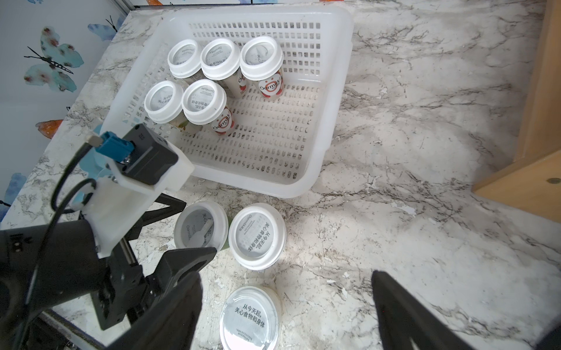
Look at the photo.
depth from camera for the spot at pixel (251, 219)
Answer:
24.5 cm
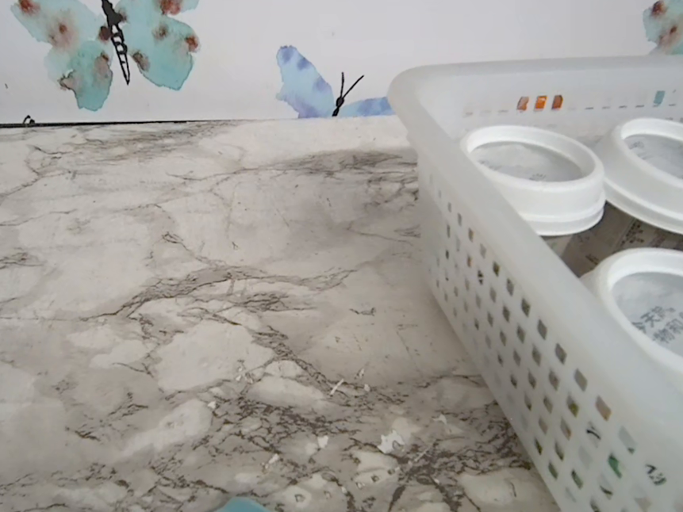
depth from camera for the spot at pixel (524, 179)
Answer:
24.3 cm
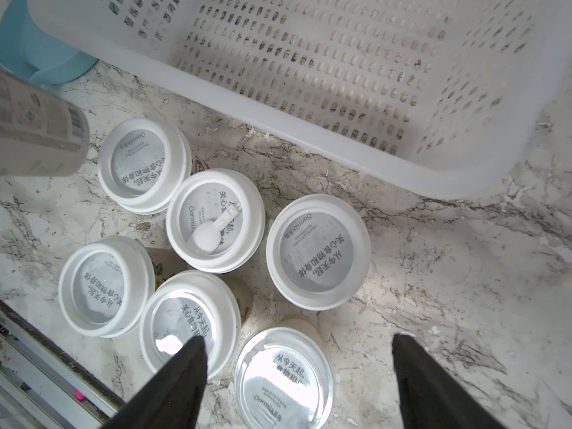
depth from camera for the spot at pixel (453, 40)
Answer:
22.3 cm
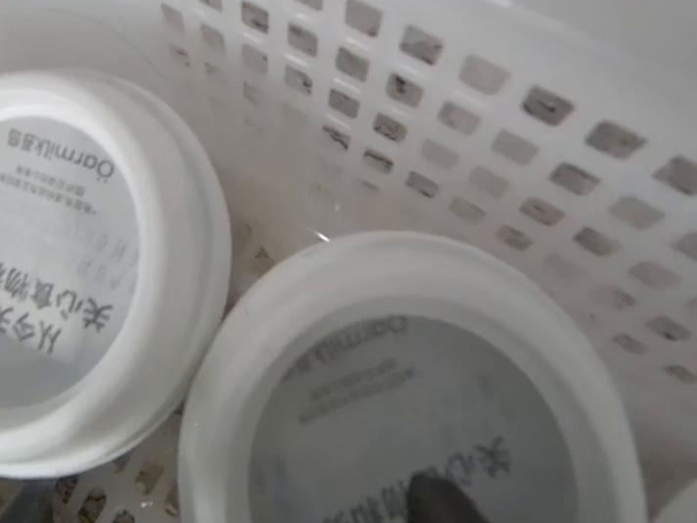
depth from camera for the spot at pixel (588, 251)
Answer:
13.8 cm
